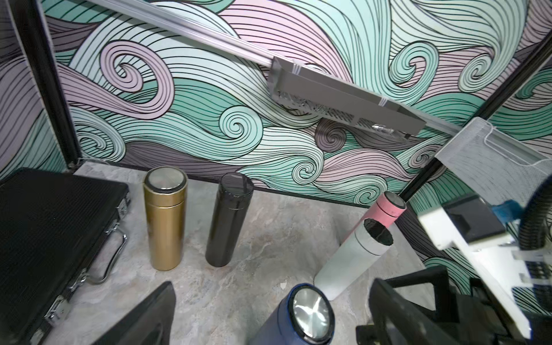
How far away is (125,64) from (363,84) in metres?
0.631

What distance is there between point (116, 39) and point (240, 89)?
0.291 metres

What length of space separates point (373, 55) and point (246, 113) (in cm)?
37.7

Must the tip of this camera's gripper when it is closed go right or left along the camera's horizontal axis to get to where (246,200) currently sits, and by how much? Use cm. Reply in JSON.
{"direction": "left", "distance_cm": 4.7}

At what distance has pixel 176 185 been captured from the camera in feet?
1.000

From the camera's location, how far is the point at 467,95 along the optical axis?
622mm

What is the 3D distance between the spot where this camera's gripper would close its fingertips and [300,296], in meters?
0.166

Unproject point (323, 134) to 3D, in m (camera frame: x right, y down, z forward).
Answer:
(0.174, -0.133, 0.655)

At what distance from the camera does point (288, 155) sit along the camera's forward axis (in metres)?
0.689

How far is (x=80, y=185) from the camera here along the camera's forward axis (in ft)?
1.392

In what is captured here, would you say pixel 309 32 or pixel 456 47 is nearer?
pixel 309 32

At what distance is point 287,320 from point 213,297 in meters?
0.258

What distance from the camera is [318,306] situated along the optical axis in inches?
9.16

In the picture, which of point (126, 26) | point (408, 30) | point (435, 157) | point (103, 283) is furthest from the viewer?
point (435, 157)

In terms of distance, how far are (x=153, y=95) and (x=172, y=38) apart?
0.146 m

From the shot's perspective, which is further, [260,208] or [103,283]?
[260,208]

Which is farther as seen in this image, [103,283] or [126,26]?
[126,26]

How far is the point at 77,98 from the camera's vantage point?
1.620ft

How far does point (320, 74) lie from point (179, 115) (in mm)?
402

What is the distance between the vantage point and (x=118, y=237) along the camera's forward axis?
0.431m

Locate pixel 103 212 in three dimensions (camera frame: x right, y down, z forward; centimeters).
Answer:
(-34.9, 7.0, 40.0)

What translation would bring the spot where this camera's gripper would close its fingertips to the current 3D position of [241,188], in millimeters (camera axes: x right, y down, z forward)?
(-56, -30, 248)

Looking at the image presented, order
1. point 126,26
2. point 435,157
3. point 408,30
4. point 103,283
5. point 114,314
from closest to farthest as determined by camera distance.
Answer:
point 114,314 → point 103,283 → point 126,26 → point 408,30 → point 435,157

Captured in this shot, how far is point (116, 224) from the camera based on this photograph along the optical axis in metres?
0.427

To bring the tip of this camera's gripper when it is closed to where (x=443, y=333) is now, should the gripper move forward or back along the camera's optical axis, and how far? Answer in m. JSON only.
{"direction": "back", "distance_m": 0.033}

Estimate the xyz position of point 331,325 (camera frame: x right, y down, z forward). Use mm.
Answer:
(68, 161, 223)

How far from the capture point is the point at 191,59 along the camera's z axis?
480mm
